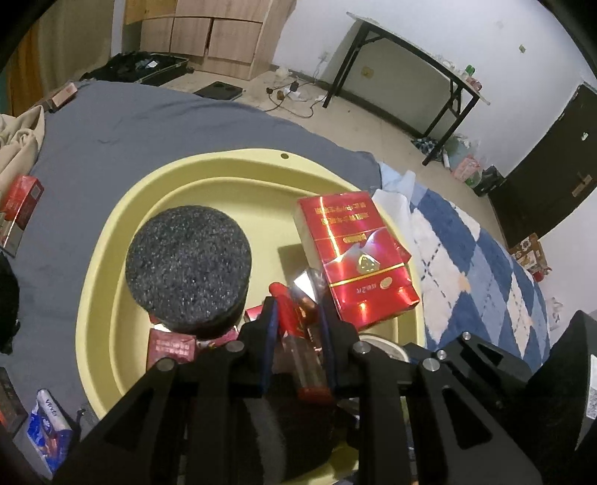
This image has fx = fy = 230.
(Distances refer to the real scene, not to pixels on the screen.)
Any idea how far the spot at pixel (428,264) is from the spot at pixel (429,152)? About 144.1 centimetres.
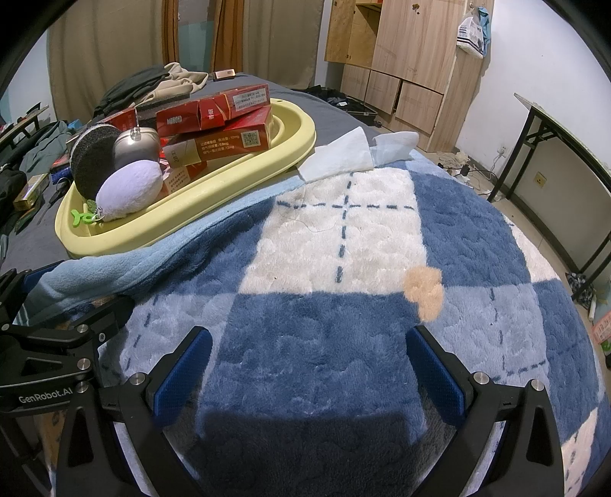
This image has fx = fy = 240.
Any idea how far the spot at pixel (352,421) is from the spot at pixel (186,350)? About 7.0 centimetres.
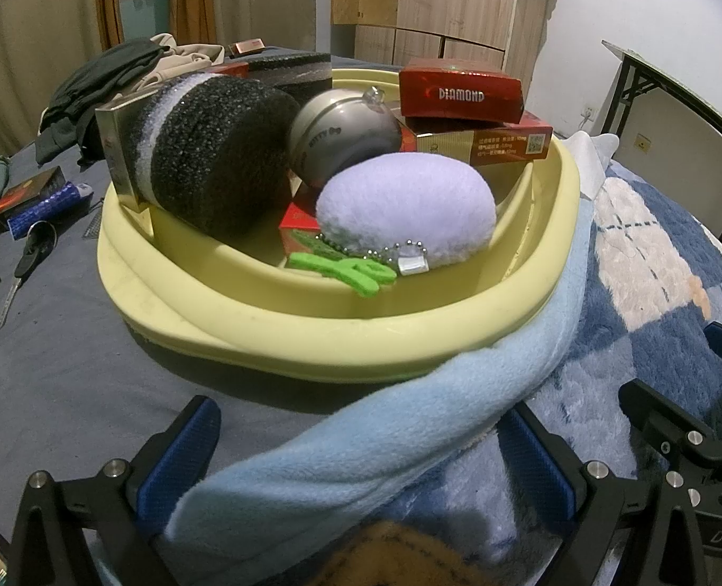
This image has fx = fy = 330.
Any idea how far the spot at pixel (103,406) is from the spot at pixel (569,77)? About 197.3 centimetres.
